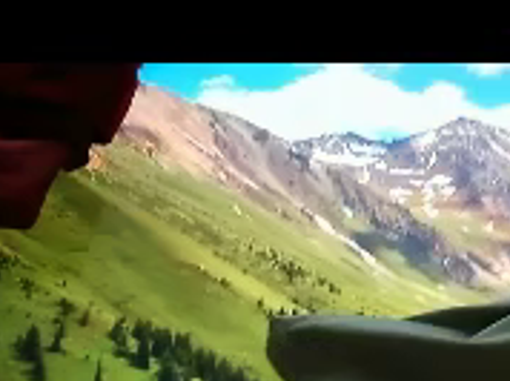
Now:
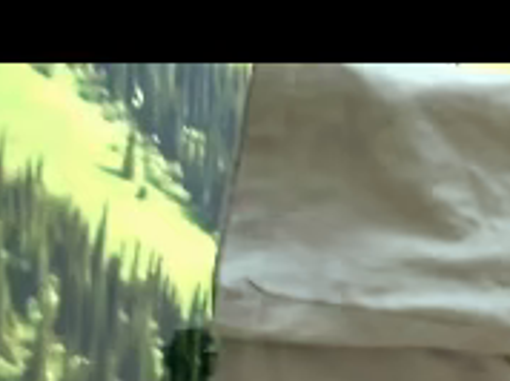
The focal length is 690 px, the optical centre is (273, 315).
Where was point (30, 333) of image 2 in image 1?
out of view
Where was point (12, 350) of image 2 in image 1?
out of view
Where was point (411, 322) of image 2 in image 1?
out of view
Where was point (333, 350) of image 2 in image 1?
out of view
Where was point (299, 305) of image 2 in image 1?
out of view
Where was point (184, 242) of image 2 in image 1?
out of view
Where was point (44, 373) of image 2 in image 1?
out of view
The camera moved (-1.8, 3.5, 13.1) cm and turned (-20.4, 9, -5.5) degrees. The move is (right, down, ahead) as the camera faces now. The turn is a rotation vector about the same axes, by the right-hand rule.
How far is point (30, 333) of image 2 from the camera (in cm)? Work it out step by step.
Same point in image 1: out of view, so can't triangulate
Depth: about 37.3 cm
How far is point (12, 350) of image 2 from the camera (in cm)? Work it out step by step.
Same point in image 1: out of view, so can't triangulate
Depth: about 37.3 cm
